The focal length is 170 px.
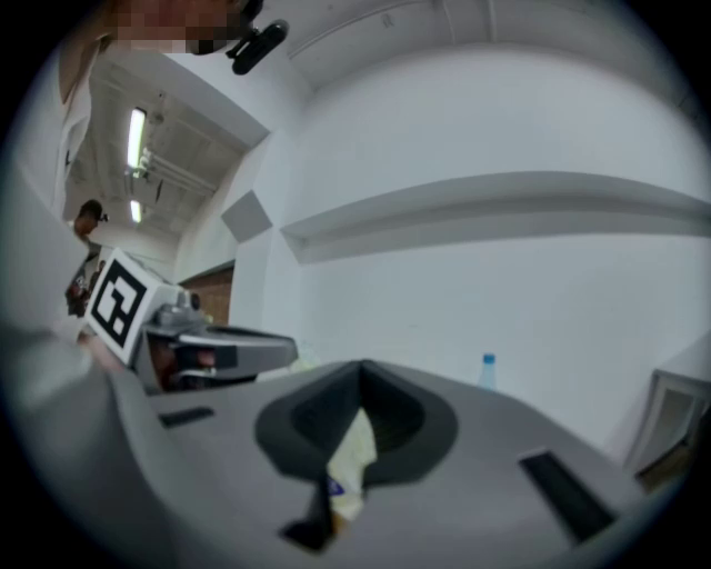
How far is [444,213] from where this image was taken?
1.781 feet

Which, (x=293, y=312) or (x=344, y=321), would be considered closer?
(x=344, y=321)

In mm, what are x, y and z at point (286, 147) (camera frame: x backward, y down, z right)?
(-769, -777, -421)

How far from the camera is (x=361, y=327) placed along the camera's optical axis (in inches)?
24.82

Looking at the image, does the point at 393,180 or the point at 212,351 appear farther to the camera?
the point at 393,180

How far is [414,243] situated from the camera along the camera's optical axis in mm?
582

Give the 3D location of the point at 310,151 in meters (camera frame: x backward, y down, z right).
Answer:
(-0.755, -0.704, -0.262)

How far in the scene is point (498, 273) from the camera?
1.447 ft

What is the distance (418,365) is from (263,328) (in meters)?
0.61

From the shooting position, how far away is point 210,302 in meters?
1.47

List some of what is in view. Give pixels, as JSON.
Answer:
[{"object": "tissue pack", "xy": [347, 460]}]

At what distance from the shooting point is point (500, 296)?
430 mm

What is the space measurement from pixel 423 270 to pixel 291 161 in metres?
0.93

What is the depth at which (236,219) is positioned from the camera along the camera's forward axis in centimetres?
75.9

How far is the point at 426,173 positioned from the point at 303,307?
2.416ft

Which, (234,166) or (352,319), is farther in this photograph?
(234,166)

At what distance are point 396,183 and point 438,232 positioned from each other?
223 mm

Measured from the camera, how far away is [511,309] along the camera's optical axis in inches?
16.07
